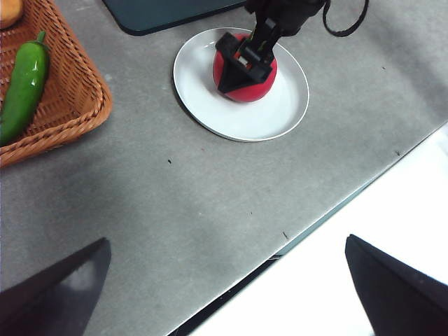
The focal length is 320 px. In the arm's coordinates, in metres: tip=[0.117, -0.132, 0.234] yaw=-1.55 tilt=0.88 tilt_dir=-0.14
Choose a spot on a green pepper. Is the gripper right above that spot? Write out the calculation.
Green pepper: at (25, 84)
Spot straight below the gripper: (186, 306)
Error right in the image ≈ -0.183 m
Error up in the image ≈ 0.203 m
Image right, in the arm's axes = (cos(yaw), sin(yaw)) = (cos(-1.55), sin(-1.55)) = (0.021, -1.000)
Image up, in the arm's axes = (-sin(yaw), cos(yaw)) = (1.000, 0.021)
Move = error right * image right + error up * image up = -0.183 * (0.021, -1.000) + 0.203 * (1.000, 0.021) = (0.199, 0.187) m
New position = tip + move = (0.117, -0.132) + (0.199, 0.187) = (0.316, 0.055) m
Length of the move = sqrt(0.199^2 + 0.187^2) = 0.273 m
Lined up (within 0.02 m)? 0.273 >= 0.02, so no
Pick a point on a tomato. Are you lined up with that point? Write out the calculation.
Tomato: at (262, 85)
Spot straight below the gripper: (186, 306)
Error right in the image ≈ 0.072 m
Error up in the image ≈ 0.244 m
Image right, in the arm's axes = (cos(yaw), sin(yaw)) = (cos(-1.55), sin(-1.55)) = (0.021, -1.000)
Image up, in the arm's axes = (-sin(yaw), cos(yaw)) = (1.000, 0.021)
Move = error right * image right + error up * image up = 0.072 * (0.021, -1.000) + 0.244 * (1.000, 0.021) = (0.246, -0.067) m
New position = tip + move = (0.117, -0.132) + (0.246, -0.067) = (0.363, -0.199) m
Length of the move = sqrt(0.246^2 + (-0.067)^2) = 0.255 m
Lined up (within 0.02 m)? 0.255 >= 0.02, so no
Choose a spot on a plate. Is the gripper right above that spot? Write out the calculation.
Plate: at (238, 118)
Spot straight below the gripper: (186, 306)
Error right in the image ≈ 0.052 m
Error up in the image ≈ 0.224 m
Image right, in the arm's axes = (cos(yaw), sin(yaw)) = (cos(-1.55), sin(-1.55)) = (0.021, -1.000)
Image up, in the arm's axes = (-sin(yaw), cos(yaw)) = (1.000, 0.021)
Move = error right * image right + error up * image up = 0.052 * (0.021, -1.000) + 0.224 * (1.000, 0.021) = (0.225, -0.047) m
New position = tip + move = (0.117, -0.132) + (0.225, -0.047) = (0.342, -0.179) m
Length of the move = sqrt(0.225^2 + (-0.047)^2) = 0.230 m
Lined up (within 0.02 m)? 0.230 >= 0.02, so no
